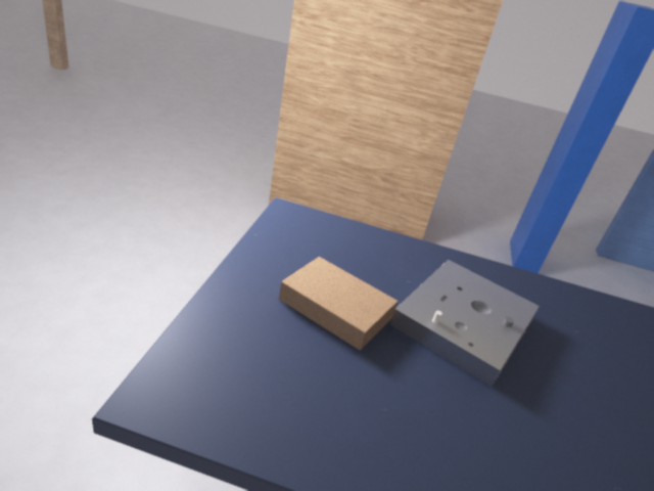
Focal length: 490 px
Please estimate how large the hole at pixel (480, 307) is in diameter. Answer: Approximately 3.2 centimetres
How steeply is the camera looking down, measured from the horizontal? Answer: Approximately 33 degrees
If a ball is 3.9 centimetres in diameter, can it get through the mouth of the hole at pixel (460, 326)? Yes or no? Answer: No
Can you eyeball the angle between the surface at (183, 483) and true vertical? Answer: Approximately 90 degrees
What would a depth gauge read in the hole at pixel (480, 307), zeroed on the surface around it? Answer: Approximately 1.0 centimetres
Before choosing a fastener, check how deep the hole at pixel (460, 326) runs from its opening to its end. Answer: Approximately 0.4 centimetres
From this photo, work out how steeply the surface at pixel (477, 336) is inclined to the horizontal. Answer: Approximately 0 degrees
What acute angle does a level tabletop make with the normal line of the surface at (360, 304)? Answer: Approximately 90 degrees
